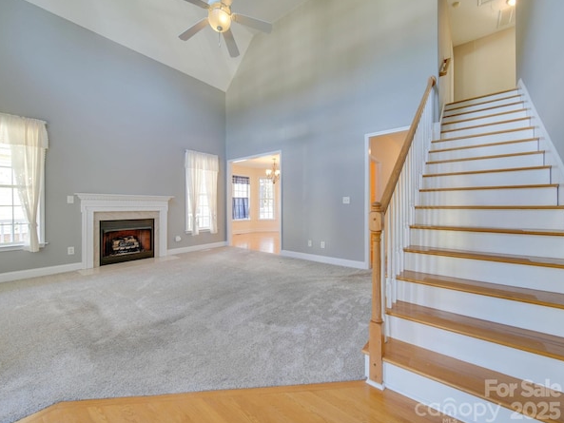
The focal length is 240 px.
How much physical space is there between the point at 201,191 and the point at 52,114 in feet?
9.53

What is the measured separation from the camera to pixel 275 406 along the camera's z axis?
4.36 ft

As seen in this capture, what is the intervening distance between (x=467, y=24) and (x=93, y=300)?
8.90 metres

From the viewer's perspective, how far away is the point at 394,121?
3.74m

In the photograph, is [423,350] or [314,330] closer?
[423,350]

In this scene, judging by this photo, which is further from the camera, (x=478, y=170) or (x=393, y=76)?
(x=393, y=76)

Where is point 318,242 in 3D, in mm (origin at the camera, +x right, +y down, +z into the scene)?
(699, 607, 4625)

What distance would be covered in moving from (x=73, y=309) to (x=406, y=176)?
11.8 feet

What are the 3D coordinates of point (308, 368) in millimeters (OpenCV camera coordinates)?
(178, 1055, 1617)

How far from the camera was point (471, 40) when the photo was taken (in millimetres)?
6143

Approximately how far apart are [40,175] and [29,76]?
4.93ft

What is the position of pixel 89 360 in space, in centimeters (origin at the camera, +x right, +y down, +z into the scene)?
(-137, 107, 169)

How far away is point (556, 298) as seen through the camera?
4.46ft

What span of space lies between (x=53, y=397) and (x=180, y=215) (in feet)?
14.2

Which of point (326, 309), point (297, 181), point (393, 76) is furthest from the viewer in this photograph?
point (297, 181)

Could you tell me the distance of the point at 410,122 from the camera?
3.60 meters

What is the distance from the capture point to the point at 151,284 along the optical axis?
3270 mm

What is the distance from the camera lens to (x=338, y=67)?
431 cm

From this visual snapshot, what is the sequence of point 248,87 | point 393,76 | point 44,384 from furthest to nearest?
1. point 248,87
2. point 393,76
3. point 44,384

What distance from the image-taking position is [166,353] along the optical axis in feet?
5.85

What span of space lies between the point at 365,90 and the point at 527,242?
128 inches

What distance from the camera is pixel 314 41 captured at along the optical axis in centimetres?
464
